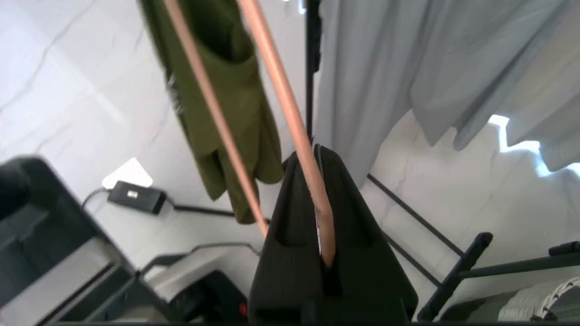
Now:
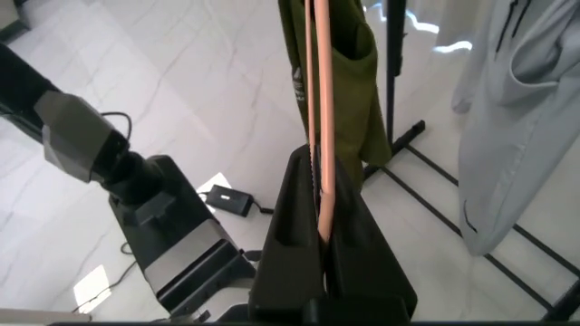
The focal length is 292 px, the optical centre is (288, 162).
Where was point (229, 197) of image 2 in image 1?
[137, 194]
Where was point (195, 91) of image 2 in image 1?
[94, 69]
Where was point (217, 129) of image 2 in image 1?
[122, 115]
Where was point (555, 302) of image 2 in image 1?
[442, 279]
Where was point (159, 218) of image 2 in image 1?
[23, 241]
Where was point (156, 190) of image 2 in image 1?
[19, 204]
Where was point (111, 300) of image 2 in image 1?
out of view
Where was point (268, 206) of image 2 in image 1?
[184, 202]
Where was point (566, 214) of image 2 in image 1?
[453, 202]
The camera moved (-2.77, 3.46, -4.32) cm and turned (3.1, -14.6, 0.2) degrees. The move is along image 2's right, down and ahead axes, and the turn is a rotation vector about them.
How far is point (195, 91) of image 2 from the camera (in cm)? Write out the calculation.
In image 1: (94, 69)
Lens distortion: small
Corrected for the turn = (94, 69) rotated by (-3.1, 14.6, -0.2) degrees = (189, 97)
Disparity in x = 189 − 195 = -6 px, too small to triangulate
Estimated depth ≈ 170.1 cm
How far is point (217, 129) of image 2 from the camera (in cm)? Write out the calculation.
In image 1: (122, 115)
Lens distortion: small
Corrected for the turn = (122, 115) rotated by (-3.1, 14.6, -0.2) degrees = (210, 135)
Disparity in x = 210 − 217 = -7 px, too small to triangulate
Estimated depth ≈ 152.4 cm
